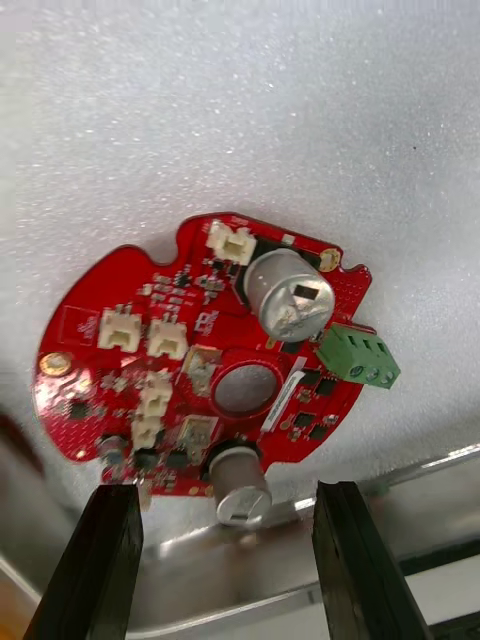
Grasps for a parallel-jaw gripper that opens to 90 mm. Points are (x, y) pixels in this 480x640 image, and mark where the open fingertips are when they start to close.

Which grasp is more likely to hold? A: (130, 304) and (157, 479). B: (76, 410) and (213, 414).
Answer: B

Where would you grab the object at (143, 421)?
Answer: [[91, 399], [201, 410]]

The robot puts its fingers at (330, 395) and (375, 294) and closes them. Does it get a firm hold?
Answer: Yes

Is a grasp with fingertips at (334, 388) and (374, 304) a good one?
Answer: Yes

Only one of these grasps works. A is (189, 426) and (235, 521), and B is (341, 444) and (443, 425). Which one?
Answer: A

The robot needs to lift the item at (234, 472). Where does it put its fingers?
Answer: [[170, 479], [291, 462]]

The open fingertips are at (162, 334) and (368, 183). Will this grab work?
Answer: Yes

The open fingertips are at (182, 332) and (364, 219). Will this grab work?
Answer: Yes

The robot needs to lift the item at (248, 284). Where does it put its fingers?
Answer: [[195, 314], [341, 217]]

